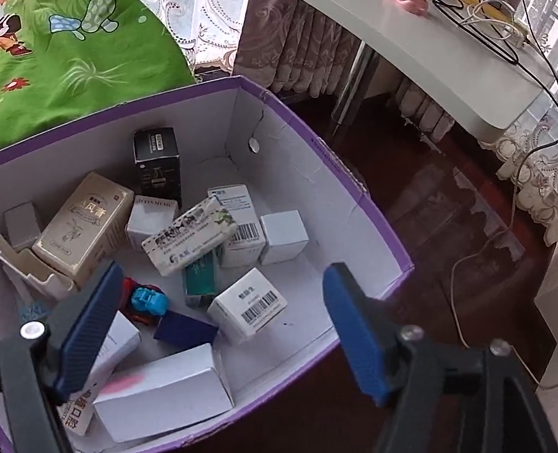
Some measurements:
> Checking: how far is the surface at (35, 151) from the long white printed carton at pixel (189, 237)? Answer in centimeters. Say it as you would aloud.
fifteen centimetres
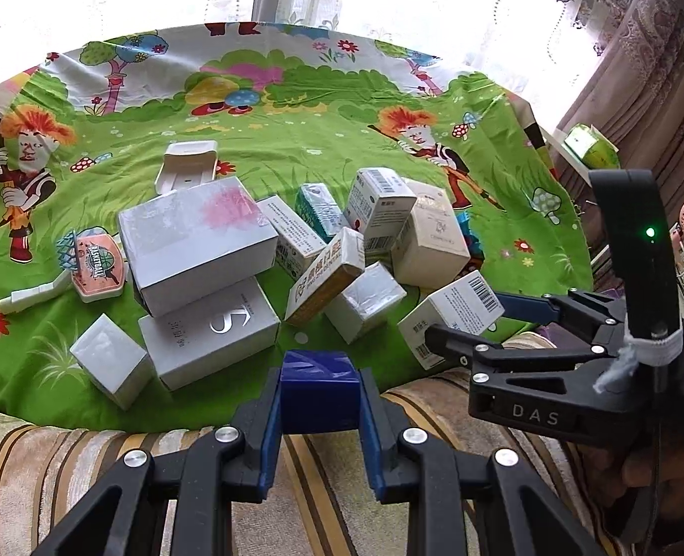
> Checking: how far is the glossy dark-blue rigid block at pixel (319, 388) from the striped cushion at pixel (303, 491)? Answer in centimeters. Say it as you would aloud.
five centimetres
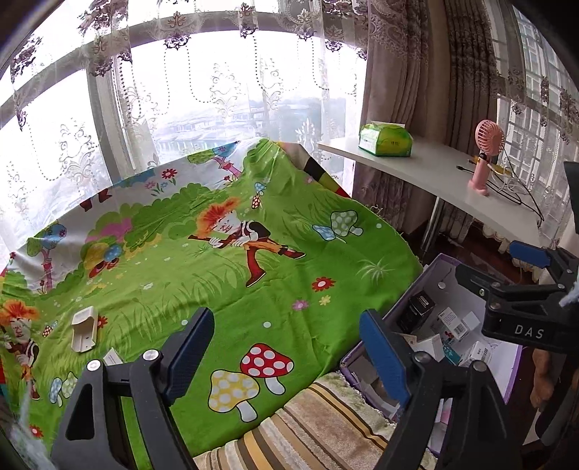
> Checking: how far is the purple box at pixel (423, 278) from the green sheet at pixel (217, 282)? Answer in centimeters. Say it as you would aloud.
thirty-five centimetres
